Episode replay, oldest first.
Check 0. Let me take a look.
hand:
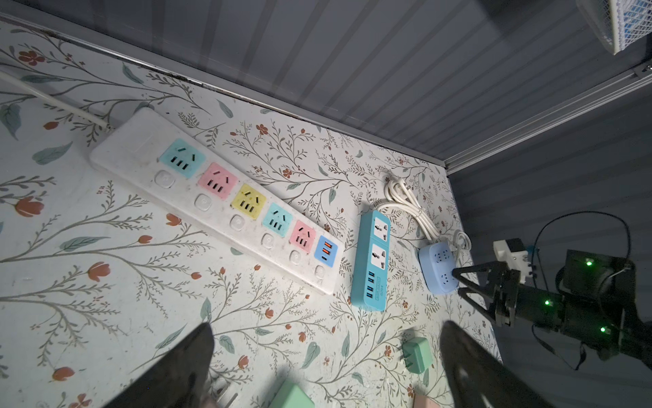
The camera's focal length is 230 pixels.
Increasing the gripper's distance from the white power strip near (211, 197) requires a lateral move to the right.
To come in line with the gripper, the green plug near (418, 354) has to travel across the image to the left.
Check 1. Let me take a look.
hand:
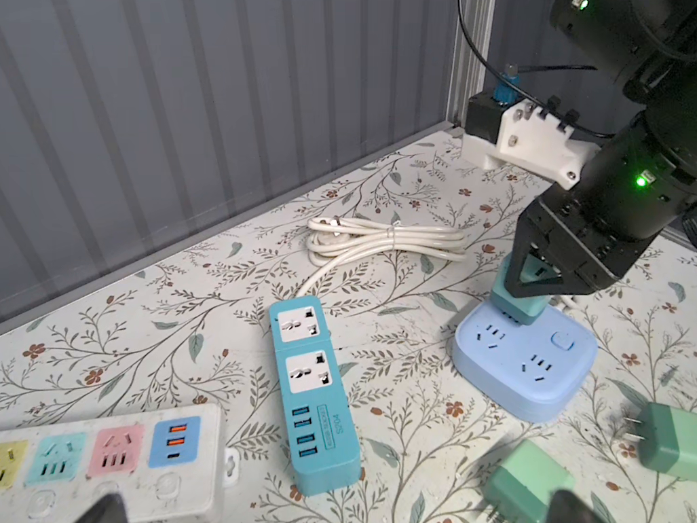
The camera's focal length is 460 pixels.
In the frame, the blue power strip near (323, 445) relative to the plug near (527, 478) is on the left.
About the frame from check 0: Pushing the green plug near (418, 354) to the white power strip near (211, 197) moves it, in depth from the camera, closer
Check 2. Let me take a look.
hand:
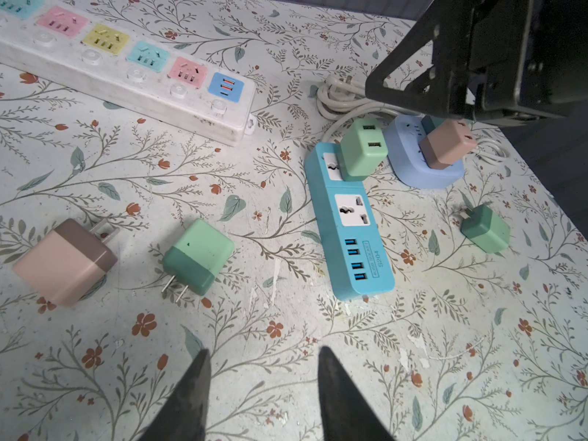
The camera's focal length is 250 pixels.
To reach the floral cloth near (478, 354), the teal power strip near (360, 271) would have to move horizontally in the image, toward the right.
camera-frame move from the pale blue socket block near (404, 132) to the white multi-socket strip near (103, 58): 34.6 centimeters to the left, 3.7 centimeters up and 9.1 centimeters back
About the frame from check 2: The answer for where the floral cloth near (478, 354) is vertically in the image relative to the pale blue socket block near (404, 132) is down.
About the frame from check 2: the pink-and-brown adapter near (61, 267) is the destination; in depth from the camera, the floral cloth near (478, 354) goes closer
